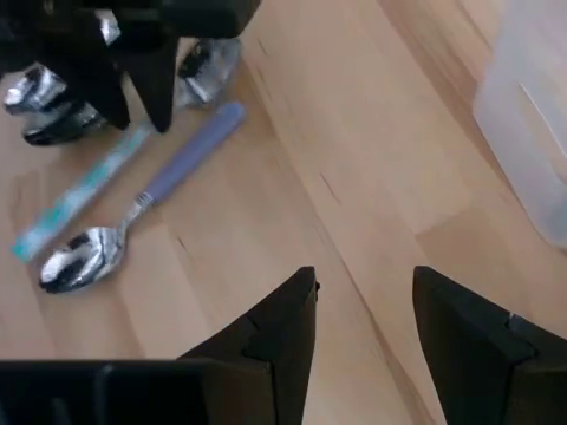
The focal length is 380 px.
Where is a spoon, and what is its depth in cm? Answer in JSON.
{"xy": [80, 263], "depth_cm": 23.6}
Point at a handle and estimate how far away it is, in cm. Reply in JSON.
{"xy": [227, 118], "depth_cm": 26.4}
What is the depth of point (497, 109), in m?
0.26
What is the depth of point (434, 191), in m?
0.25
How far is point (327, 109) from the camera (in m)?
0.27
